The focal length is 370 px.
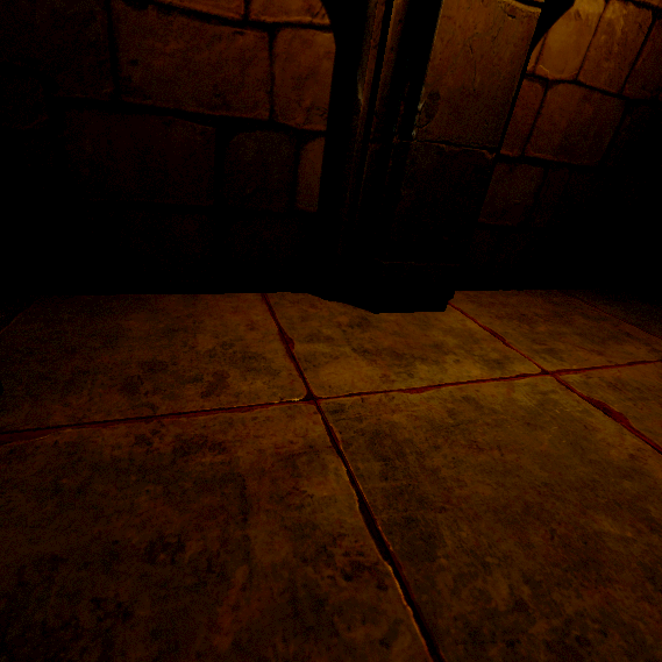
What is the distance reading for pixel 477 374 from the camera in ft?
5.21

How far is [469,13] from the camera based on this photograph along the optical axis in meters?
1.45

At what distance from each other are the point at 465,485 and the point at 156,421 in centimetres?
91

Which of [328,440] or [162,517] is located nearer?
[162,517]

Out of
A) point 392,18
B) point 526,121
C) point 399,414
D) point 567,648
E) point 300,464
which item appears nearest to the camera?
point 567,648

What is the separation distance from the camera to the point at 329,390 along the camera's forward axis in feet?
4.39

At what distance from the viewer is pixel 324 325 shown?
1.79 metres

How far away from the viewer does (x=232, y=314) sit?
1751 millimetres

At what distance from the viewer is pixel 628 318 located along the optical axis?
248cm

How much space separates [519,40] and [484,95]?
222 millimetres

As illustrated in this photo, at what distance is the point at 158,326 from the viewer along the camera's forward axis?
156 centimetres

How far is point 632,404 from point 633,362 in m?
0.47

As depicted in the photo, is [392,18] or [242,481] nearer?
[242,481]

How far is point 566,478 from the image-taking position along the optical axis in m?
1.13

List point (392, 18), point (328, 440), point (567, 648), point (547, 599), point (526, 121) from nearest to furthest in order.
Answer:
point (567, 648), point (547, 599), point (328, 440), point (392, 18), point (526, 121)

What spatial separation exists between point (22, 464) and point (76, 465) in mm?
124

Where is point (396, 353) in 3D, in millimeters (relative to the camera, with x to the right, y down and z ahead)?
(283, 100, 1647)

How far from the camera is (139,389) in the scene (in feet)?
3.92

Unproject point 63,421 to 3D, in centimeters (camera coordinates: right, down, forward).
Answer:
(-76, 26, 103)

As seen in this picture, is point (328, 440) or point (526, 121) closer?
point (328, 440)

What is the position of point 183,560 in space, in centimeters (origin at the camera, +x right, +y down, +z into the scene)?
(-31, 48, 75)

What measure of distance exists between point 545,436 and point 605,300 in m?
1.99

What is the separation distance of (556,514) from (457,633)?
46 cm
